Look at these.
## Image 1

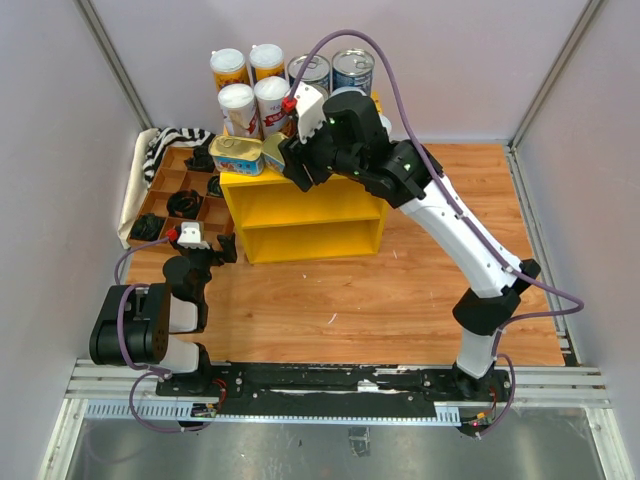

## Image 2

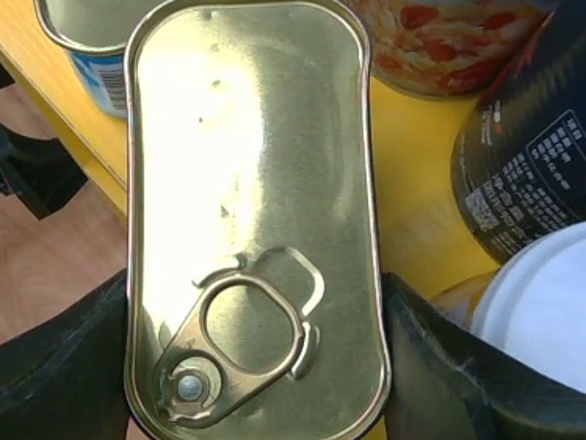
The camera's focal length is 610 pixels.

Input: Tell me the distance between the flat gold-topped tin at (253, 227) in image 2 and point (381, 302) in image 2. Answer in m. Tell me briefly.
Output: 0.029 meters
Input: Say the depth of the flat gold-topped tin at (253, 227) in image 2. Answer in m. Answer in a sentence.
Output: It's 0.122 meters away.
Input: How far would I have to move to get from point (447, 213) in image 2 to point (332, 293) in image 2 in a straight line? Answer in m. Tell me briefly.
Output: Just about 0.089 meters.
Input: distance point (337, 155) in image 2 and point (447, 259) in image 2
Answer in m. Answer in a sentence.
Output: I get 0.081 meters.
